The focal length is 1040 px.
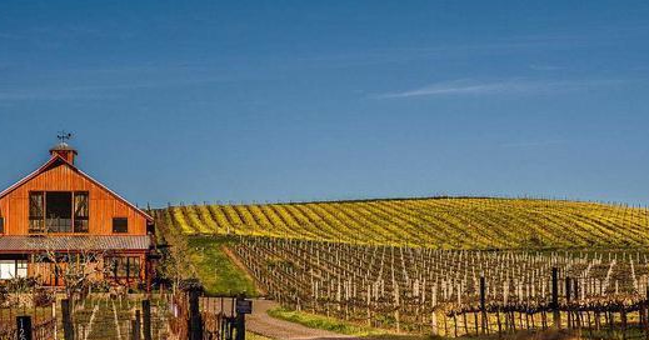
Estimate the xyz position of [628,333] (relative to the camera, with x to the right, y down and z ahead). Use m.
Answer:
(10.93, 5.87, 37.38)

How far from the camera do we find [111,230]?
7229 centimetres

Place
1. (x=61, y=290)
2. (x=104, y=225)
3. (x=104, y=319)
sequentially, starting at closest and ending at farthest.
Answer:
(x=104, y=319) → (x=61, y=290) → (x=104, y=225)

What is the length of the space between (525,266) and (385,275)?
1146 cm

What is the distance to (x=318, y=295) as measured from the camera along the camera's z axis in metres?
58.8

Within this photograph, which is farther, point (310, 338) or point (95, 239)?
point (95, 239)

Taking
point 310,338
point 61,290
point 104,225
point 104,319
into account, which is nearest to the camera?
point 310,338

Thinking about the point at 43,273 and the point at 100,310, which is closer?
the point at 100,310

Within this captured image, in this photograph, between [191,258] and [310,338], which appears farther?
[191,258]

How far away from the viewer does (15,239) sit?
70372 millimetres

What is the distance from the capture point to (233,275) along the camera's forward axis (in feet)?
228

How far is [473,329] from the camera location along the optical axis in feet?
138

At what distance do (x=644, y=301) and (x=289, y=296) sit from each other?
28277 mm

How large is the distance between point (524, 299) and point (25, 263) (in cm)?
3617

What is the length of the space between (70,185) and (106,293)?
13148mm

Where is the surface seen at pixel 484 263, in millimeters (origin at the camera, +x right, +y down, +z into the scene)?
(11961, 6964, 77517)

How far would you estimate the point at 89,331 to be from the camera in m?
37.5

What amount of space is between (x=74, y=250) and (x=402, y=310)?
90.5 feet

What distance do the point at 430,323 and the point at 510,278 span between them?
20938 millimetres

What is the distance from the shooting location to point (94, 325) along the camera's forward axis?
144 ft

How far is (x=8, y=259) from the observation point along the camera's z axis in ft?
229

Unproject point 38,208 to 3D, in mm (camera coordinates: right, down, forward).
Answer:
(-20035, 2668, 72098)

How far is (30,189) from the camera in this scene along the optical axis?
7167 centimetres
